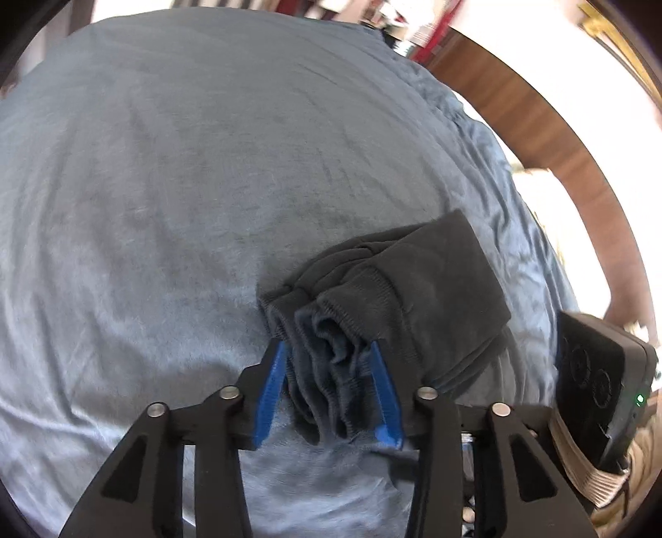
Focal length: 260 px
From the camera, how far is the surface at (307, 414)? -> approx. 195 mm
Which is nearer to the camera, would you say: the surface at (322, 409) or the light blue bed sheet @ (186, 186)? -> the surface at (322, 409)
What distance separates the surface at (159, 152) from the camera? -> approx. 220 mm
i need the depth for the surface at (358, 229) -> approx. 295 mm
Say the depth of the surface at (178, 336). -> approx. 177 mm
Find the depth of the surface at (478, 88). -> approx. 916 mm
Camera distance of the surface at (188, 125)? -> approx. 249 mm
